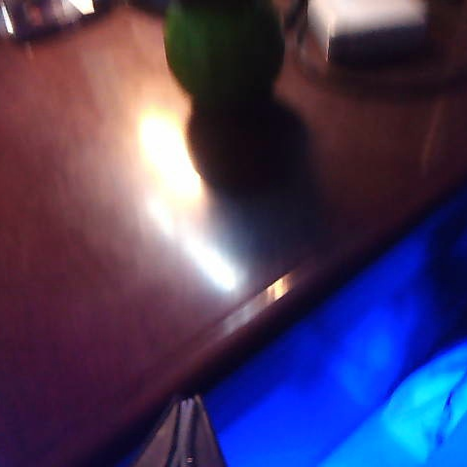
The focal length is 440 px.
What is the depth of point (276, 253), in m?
0.22
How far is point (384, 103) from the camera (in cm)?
30.6
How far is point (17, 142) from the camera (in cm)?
31.1
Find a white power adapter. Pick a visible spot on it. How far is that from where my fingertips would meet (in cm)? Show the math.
Where the fingertips would meet: at (187, 404), depth ~ 9.6 cm
White power adapter: at (355, 29), depth ~ 33.9 cm
Forward = object depth - fingertip depth = 33.9 - 9.6 = 24.3 cm
Right of the fingertips ~ 10.6 cm
Down from the fingertips ~ -19.1 cm
Total distance = sqrt(forward**2 + right**2 + down**2) = sqrt(24.3**2 + 10.6**2 + (-19.1)**2) = 32.7 cm
